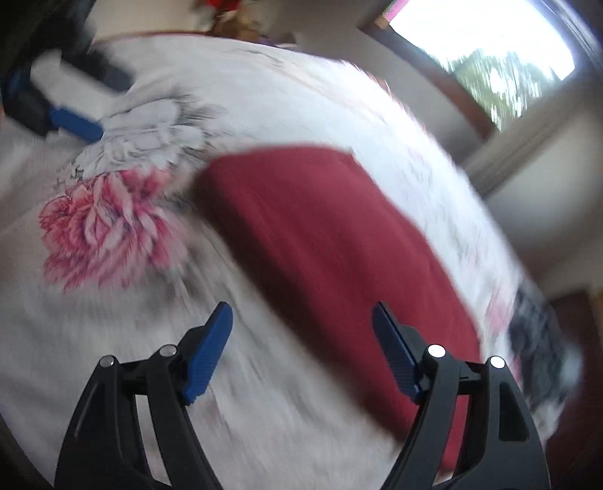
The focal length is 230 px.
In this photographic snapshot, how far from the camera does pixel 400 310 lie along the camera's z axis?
23.1 centimetres

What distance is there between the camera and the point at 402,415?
15.5 cm

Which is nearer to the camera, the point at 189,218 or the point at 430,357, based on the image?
the point at 430,357

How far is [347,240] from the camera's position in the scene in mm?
233

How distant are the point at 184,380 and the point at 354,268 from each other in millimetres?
187

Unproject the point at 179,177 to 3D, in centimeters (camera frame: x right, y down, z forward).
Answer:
(-10.0, -5.7, 16.2)

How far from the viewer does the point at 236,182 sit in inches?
7.43

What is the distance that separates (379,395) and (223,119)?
32.8 centimetres

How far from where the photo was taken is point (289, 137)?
0.955ft

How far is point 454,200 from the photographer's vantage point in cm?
65.8

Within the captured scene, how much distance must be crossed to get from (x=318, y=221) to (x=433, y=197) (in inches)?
19.62

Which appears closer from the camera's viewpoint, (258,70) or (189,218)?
(189,218)

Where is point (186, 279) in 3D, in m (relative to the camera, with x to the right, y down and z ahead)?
(-0.076, 0.021, 0.137)

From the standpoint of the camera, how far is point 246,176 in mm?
198

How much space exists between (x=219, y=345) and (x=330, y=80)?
79.0 cm

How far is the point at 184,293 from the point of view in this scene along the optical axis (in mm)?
131

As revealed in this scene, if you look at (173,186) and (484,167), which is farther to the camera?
(484,167)

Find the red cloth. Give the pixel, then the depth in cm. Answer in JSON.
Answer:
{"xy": [339, 257], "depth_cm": 21.7}
